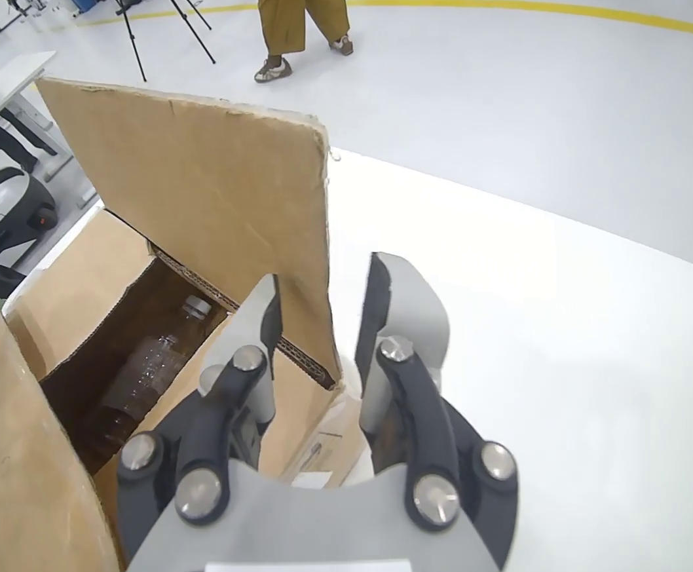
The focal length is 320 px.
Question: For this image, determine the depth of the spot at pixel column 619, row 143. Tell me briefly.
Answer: Estimated at 42.4 inches.

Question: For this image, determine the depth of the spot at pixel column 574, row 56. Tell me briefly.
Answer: Estimated at 51.4 inches.

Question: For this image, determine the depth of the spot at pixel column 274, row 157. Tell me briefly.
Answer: Estimated at 3.7 inches.

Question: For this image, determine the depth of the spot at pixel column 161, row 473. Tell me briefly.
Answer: Estimated at 2.5 inches.

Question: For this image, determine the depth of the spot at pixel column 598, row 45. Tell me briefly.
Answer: Estimated at 51.1 inches.

